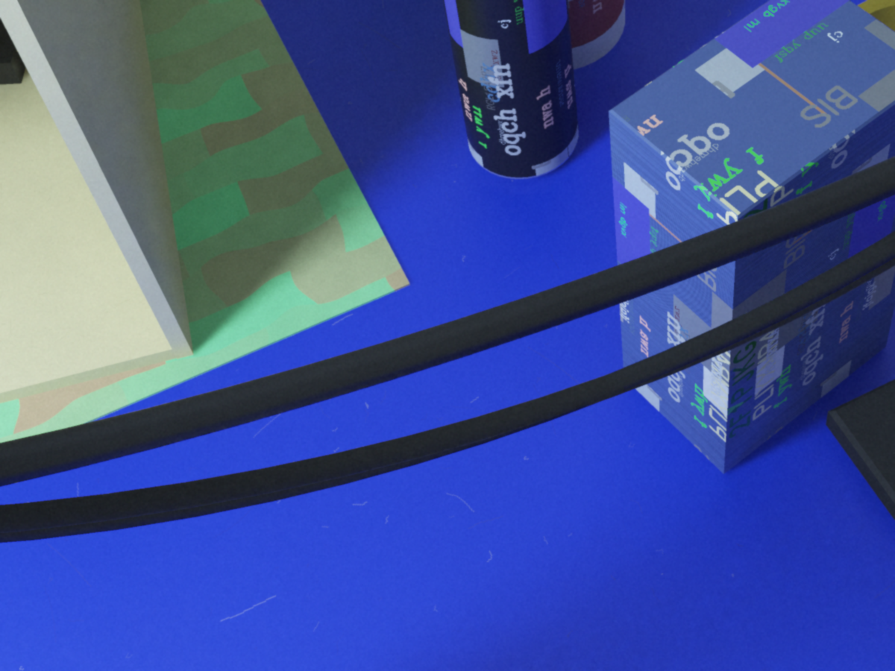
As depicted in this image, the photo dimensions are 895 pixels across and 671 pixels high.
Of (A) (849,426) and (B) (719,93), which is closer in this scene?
(B) (719,93)

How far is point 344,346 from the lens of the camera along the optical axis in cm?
68.3

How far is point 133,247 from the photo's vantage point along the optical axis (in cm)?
62.0

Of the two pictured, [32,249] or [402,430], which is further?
[32,249]

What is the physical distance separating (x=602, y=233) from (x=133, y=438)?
380mm

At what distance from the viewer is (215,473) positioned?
655 millimetres

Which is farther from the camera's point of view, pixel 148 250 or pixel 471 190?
pixel 471 190

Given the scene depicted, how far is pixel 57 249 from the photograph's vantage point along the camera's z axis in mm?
723

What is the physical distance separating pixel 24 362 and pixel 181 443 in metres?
0.086

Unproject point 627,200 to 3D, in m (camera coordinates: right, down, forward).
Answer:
(0.064, -0.048, 0.542)

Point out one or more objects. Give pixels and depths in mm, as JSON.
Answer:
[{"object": "box", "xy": [735, 161], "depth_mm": 492}]

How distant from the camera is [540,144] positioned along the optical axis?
0.698 metres

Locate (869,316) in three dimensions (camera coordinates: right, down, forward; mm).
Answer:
(169, -8, 610)

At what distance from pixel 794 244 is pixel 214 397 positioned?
0.239m

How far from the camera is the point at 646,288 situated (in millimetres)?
399

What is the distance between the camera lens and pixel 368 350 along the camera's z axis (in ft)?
1.237

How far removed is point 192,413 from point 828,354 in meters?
0.328

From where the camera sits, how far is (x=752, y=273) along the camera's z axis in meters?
0.514
